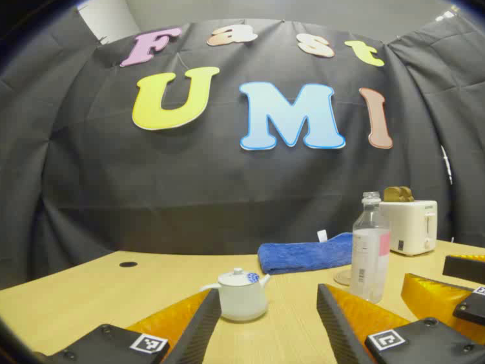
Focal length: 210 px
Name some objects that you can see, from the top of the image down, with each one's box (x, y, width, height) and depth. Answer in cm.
yellow letter U: [132, 67, 88, 64]; 62.6 cm
blue letter M: [240, 82, 106, 68]; 68.8 cm
brown letter I: [359, 87, 34, 62]; 70.4 cm
clear plastic bottle: [349, 192, 41, 111]; 27.3 cm
white toaster: [380, 200, 58, 55]; 44.7 cm
blue towel: [258, 232, 94, 43]; 50.0 cm
white teapot: [200, 268, 70, 53]; 26.4 cm

